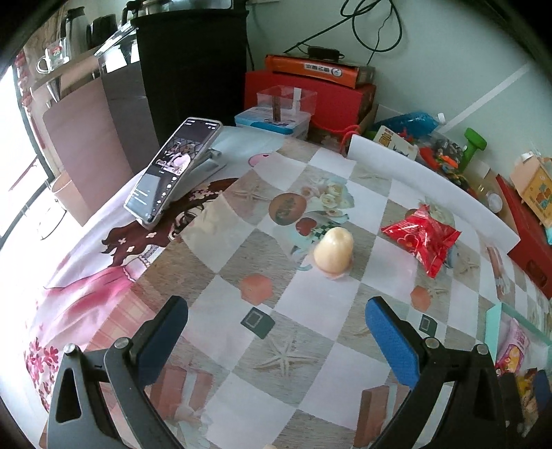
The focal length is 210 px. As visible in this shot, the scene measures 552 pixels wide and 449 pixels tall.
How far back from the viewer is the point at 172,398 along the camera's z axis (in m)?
0.124

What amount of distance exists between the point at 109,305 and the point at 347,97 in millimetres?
529

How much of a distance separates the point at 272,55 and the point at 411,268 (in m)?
0.542

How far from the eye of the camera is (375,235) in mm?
229

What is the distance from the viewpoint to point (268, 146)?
335 mm

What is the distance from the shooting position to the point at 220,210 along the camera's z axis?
216 millimetres

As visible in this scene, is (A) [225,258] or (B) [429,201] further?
(B) [429,201]

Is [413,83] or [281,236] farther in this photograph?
[413,83]

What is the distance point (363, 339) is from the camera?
0.529 feet

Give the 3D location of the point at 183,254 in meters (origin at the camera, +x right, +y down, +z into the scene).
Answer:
(-0.083, 0.015, 0.180)

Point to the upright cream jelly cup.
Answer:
[334,249]

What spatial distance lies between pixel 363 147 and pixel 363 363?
1.044 ft

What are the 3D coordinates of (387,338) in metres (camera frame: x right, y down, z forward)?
(0.051, 0.046, 0.079)

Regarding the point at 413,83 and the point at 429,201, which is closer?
the point at 429,201

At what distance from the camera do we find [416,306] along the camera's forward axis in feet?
0.582

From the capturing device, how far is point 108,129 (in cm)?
45.3

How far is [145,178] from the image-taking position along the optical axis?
241 millimetres

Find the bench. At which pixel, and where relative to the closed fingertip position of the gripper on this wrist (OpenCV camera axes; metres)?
(242, 390), offset (-0.025, 0.087, 0.005)

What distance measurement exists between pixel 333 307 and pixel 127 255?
22.7 cm

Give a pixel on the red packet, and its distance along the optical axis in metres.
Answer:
[423,236], 0.180 metres
